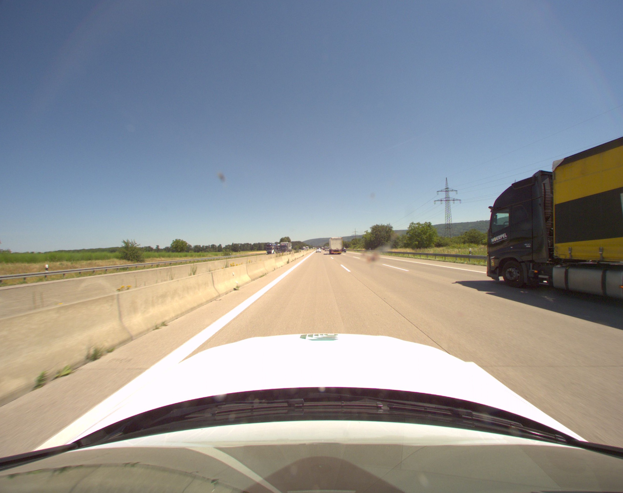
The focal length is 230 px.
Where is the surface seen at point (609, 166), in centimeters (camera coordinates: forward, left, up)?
(561, -706, 187)

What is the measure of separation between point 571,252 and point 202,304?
10.2 meters

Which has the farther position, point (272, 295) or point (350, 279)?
point (350, 279)

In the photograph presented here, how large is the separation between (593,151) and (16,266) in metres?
42.0

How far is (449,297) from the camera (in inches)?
271

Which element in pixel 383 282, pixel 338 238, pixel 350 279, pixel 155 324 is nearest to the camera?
pixel 155 324

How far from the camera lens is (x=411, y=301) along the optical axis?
6494 mm

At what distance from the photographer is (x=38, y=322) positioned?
2.86 m

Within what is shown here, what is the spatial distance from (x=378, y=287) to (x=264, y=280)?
18.0 feet

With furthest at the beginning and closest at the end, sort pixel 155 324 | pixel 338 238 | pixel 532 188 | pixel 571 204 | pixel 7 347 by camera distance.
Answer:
1. pixel 338 238
2. pixel 532 188
3. pixel 571 204
4. pixel 155 324
5. pixel 7 347

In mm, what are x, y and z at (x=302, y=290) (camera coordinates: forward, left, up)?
(8282, 478, -1605)

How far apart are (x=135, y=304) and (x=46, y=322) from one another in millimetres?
1458

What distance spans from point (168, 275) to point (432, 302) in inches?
353

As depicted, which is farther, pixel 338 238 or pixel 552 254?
pixel 338 238

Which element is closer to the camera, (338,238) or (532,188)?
(532,188)

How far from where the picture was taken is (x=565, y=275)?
6728 mm

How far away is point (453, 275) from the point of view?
1224 centimetres

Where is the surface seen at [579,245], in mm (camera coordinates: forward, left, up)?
(6215, -7032, -14)

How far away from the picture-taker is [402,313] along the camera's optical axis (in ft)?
17.4

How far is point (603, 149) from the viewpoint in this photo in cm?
575

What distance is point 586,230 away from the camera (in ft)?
20.2

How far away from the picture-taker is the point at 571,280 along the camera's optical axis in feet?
21.2

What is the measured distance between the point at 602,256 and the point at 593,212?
1094mm
